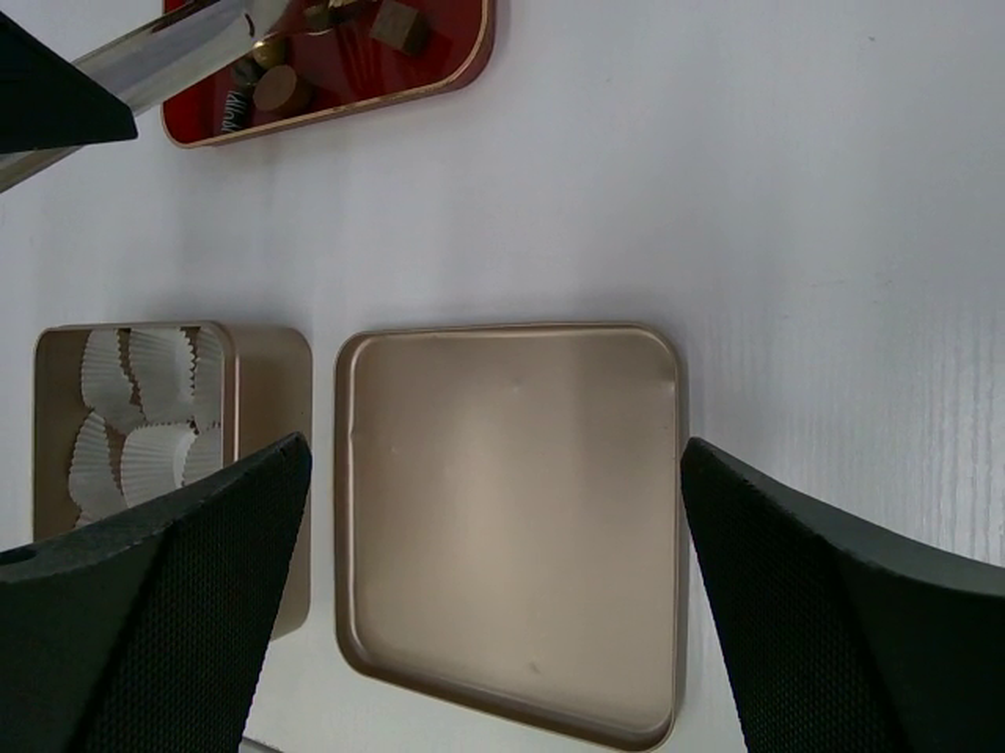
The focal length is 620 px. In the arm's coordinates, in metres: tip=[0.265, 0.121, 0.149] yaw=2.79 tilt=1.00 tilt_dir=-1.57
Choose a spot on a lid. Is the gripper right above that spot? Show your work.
Lid: at (518, 520)
Going straight down, the gripper lands at: (646, 428)
Gap right in the picture ≈ -0.062 m
Gap up in the picture ≈ -0.045 m
Picture right, in the arm's axes = (cos(yaw), sin(yaw)) = (cos(2.79), sin(2.79)) = (-0.939, 0.344)
Picture up, in the arm's axes = (-sin(yaw), cos(yaw)) = (-0.344, -0.939)
Move = gap right * picture right + gap up * picture up = -0.062 * (-0.939, 0.344) + (-0.045) * (-0.344, -0.939) = (0.074, 0.021) m
Goal = tip + move = (0.265, 0.121) + (0.074, 0.021) = (0.339, 0.142) m
Distance to move = sqrt(0.074^2 + 0.021^2) = 0.077 m
Lined up (within 0.02 m)? 0.077 >= 0.02, so no
